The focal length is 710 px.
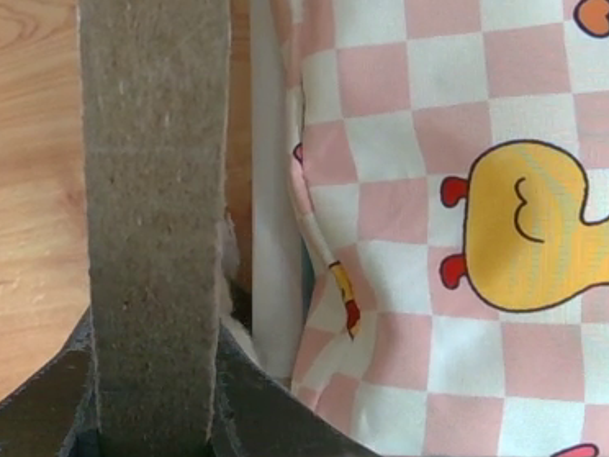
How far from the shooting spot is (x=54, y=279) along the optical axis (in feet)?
1.153

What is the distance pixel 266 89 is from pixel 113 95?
0.224 metres

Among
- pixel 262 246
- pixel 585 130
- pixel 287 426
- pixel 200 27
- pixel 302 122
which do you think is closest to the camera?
pixel 200 27

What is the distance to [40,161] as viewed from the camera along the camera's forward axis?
0.346m

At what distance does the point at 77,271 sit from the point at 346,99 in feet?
0.602

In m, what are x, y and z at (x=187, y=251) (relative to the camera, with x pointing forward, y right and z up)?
(0.071, -0.012, -0.002)

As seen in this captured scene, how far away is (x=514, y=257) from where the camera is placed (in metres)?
0.234

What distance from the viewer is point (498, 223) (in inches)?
9.23

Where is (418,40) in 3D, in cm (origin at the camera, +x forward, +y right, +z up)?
(23.5, 3.5, 6.0)

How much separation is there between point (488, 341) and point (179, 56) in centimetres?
19.2

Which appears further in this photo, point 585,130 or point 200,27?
point 585,130

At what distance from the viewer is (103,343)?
76 millimetres

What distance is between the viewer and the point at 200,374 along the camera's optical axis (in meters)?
0.079

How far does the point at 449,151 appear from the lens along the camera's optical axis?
23.7 cm

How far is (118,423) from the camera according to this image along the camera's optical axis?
3.15 inches

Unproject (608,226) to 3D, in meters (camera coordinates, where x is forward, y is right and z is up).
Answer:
(0.231, 0.088, 0.001)

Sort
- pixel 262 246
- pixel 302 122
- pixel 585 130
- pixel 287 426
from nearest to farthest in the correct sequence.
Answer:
pixel 287 426, pixel 585 130, pixel 302 122, pixel 262 246

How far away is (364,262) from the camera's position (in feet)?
0.798

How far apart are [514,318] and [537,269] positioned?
0.017 m

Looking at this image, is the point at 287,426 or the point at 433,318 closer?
the point at 287,426

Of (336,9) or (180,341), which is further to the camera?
(336,9)

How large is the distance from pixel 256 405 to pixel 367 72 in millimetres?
168

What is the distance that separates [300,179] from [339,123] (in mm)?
25
